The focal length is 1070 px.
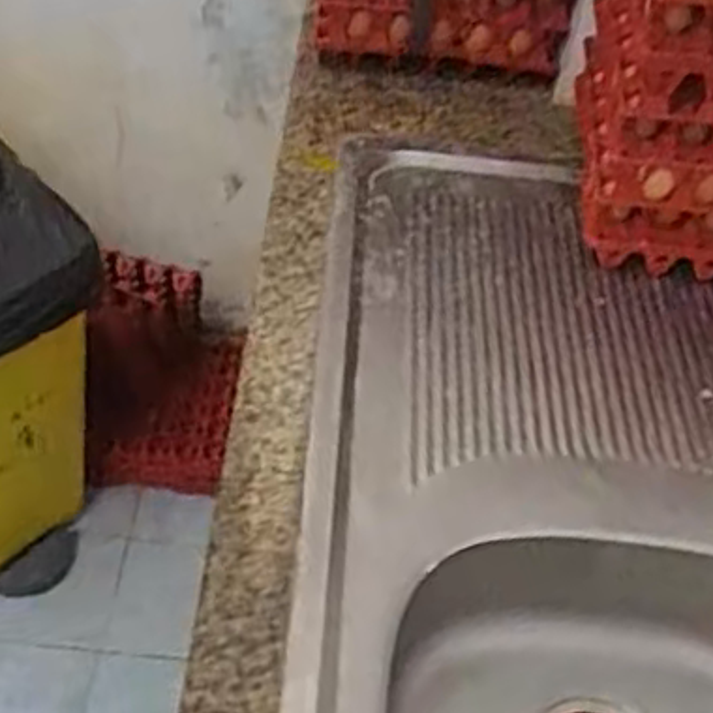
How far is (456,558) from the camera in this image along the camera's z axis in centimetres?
83.4

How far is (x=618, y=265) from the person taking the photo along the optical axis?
102.8 cm

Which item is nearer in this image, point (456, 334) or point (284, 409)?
point (284, 409)

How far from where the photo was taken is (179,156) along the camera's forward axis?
5.536 feet

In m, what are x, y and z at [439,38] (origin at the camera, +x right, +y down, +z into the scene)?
(0.095, -0.361, 1.189)

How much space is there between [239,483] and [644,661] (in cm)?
35.4

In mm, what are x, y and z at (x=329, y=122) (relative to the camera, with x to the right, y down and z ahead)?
(-30, -258, 1164)

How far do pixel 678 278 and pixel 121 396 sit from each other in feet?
3.42

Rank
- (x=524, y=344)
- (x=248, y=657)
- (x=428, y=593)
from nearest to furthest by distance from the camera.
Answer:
1. (x=248, y=657)
2. (x=428, y=593)
3. (x=524, y=344)

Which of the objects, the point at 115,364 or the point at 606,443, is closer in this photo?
the point at 606,443

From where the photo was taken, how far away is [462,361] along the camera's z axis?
960mm

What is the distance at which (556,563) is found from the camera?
0.86m

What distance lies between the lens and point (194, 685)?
71.5 cm

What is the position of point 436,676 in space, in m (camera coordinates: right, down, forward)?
(0.063, 0.251, 0.883)

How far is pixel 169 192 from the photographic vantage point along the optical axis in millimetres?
1728

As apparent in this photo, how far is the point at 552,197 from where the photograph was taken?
3.616 feet

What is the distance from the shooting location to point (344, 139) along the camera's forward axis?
1.15 meters

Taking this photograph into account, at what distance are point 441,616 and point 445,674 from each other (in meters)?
0.05

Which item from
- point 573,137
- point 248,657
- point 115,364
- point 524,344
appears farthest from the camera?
point 115,364

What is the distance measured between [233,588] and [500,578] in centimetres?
21.9

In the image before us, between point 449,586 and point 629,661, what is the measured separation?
16.4 centimetres

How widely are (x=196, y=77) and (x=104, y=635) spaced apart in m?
0.85
